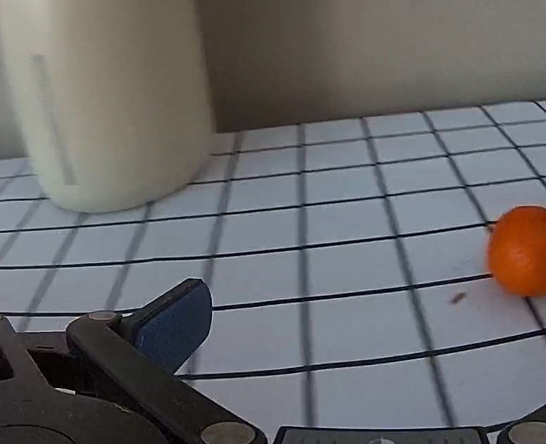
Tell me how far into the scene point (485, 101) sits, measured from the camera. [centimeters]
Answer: It's 41.8cm away.
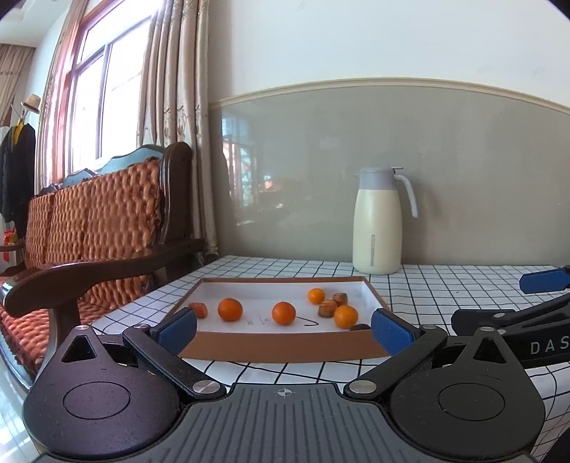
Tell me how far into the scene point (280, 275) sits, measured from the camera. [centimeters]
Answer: It's 70.4cm away.
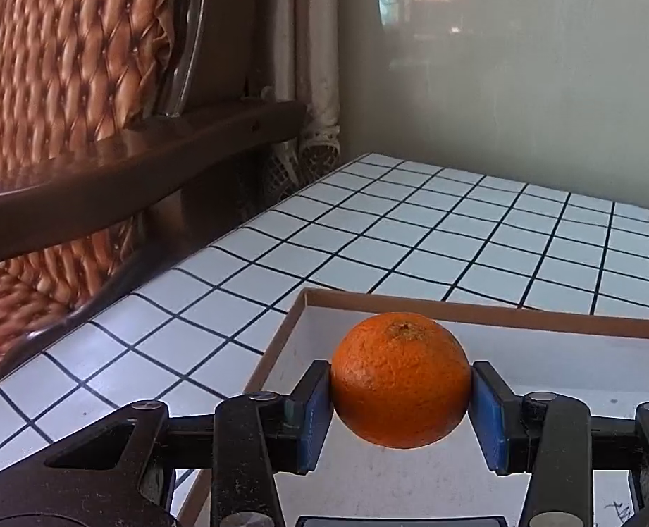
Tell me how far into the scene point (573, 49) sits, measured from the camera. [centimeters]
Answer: It's 48.0cm away.
